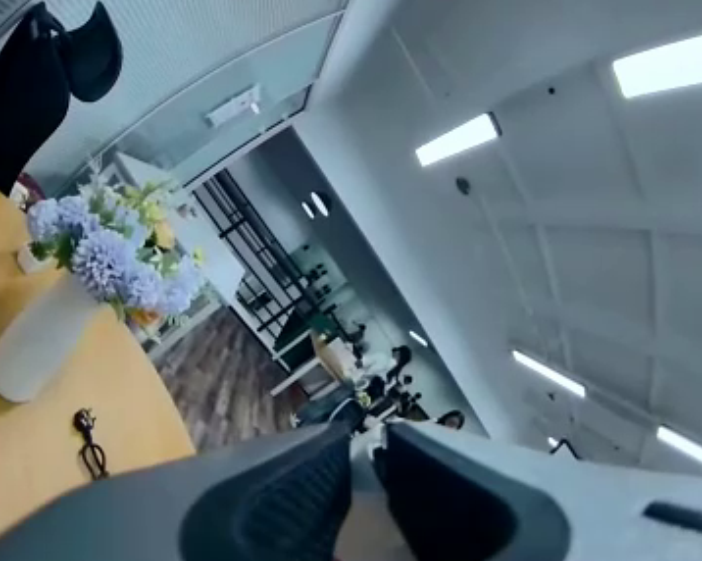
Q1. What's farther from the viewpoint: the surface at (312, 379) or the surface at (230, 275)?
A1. The surface at (312, 379).

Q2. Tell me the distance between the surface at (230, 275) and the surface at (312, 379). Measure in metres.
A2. 2.51m.

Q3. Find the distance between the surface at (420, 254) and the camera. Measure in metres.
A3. 3.96m.

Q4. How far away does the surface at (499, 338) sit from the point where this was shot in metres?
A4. 4.49m.

